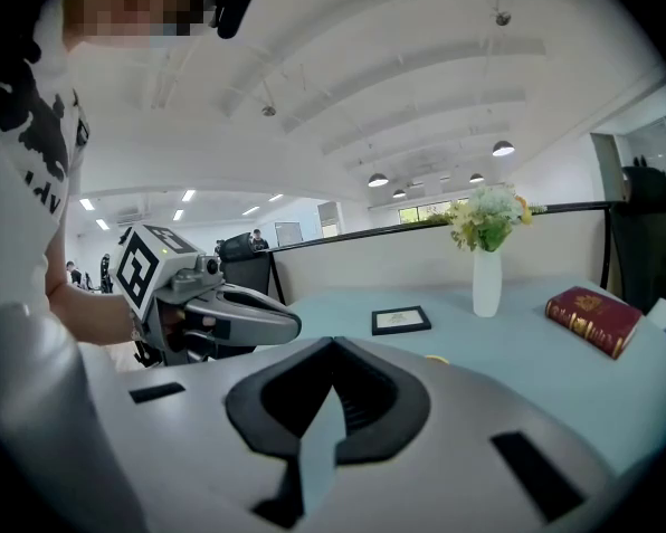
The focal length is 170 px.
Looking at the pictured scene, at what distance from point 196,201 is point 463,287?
583.9cm

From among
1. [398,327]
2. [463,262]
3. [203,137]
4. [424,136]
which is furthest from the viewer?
[424,136]

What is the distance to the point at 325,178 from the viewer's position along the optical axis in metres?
4.455

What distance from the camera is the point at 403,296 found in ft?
1.976

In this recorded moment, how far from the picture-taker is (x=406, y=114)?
9.100 feet

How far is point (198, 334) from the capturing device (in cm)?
11.6

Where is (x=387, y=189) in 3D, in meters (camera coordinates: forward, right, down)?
(5.424, 1.907, -2.693)

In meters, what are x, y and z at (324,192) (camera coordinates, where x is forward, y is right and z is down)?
(4.572, -0.242, -2.114)

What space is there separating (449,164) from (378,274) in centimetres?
583.6

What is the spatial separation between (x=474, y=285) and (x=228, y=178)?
144.70 inches

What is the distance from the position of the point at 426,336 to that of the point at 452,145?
221.19 inches

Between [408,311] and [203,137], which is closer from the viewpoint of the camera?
[408,311]

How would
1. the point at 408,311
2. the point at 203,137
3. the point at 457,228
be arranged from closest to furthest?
the point at 457,228 < the point at 408,311 < the point at 203,137

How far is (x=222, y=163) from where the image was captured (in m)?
2.468

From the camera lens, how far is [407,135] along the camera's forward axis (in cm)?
338.5

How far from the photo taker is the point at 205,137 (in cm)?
204.7

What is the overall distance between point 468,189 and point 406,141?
8.877ft

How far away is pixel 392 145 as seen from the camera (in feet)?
12.446

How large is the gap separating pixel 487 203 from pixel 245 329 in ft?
1.380

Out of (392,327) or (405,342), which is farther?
(392,327)

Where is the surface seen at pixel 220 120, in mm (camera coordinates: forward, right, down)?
(2016, -1981, -2531)

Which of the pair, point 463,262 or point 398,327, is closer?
point 398,327

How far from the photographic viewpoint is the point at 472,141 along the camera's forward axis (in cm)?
309.3
